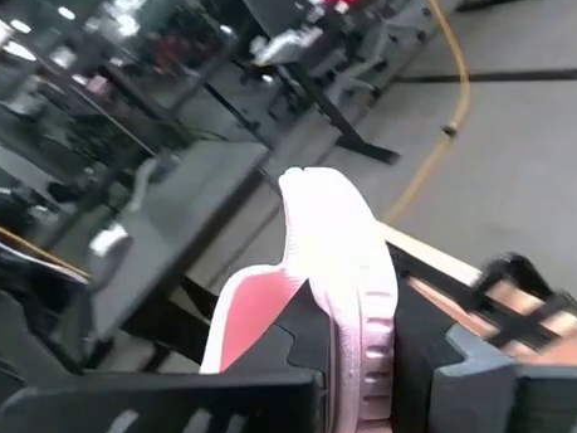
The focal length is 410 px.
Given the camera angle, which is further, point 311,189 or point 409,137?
point 409,137

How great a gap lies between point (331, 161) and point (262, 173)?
193.4 centimetres

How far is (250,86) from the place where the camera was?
3.691 m

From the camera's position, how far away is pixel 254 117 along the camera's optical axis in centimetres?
380.9

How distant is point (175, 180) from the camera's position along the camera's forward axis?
104.1 cm

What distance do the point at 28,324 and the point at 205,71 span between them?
10.358 feet

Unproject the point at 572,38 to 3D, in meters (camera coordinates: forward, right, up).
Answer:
(1.874, 1.378, 0.865)

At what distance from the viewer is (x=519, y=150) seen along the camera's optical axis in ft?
5.365

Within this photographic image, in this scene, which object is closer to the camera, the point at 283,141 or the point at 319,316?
the point at 319,316

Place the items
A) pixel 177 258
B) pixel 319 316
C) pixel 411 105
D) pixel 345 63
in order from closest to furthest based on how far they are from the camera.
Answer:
pixel 319 316 → pixel 177 258 → pixel 411 105 → pixel 345 63

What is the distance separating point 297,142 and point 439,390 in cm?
322.6

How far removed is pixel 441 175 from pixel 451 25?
5.105 feet

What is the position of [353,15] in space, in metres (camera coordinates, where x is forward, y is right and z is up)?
(2.023, 0.330, 1.004)

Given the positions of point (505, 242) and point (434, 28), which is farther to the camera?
point (434, 28)

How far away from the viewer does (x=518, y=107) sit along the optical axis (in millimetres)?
1814

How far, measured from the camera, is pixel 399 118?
245.0 cm

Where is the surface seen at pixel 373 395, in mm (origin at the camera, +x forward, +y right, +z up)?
(83, 18, -37)

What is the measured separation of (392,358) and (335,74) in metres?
3.159

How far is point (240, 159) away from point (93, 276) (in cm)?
44.7

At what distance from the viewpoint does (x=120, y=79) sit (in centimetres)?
104.0

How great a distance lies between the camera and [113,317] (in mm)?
749

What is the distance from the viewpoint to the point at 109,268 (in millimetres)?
930

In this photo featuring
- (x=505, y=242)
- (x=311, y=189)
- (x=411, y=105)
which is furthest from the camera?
(x=411, y=105)
